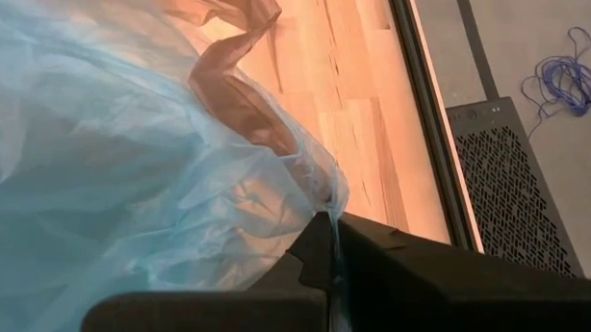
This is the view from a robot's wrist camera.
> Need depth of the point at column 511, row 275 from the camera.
Approximately 0.049 meters
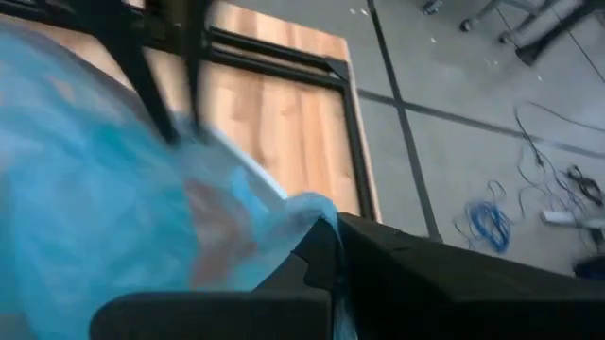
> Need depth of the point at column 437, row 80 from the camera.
Approximately 2.392 meters
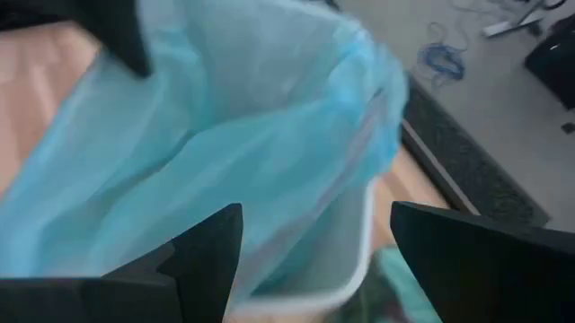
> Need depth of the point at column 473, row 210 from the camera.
Approximately 0.525 meters
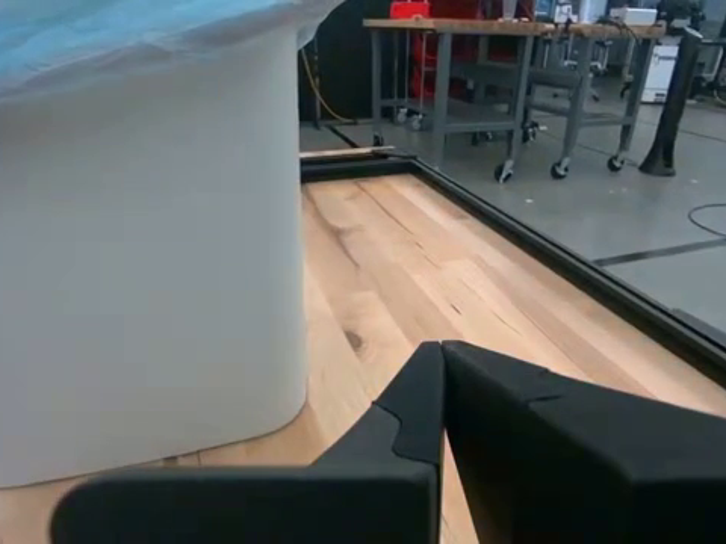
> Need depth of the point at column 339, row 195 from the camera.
Approximately 0.693 meters
